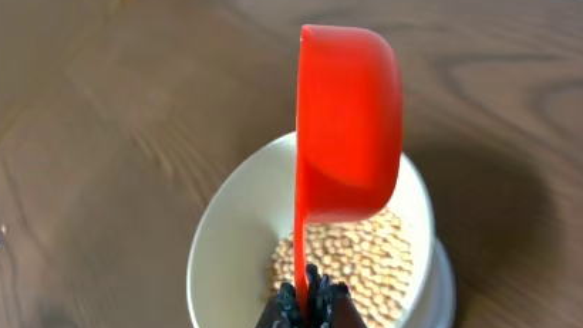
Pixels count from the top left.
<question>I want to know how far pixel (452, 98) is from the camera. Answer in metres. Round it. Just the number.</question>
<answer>0.40</answer>
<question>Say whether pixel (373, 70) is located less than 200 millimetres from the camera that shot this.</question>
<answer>yes</answer>
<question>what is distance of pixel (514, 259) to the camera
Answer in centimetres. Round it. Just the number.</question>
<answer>31</answer>
